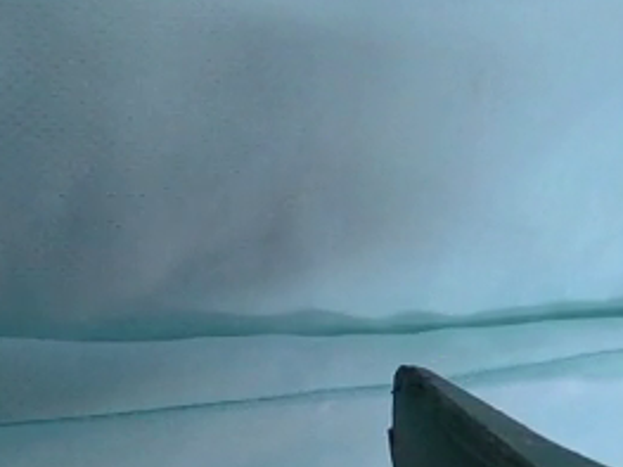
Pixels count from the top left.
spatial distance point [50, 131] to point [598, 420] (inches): 6.3
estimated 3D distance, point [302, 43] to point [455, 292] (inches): 2.8
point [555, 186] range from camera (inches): 7.9
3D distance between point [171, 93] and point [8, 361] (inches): 2.0
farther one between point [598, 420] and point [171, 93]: point [598, 420]
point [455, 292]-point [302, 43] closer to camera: point [302, 43]
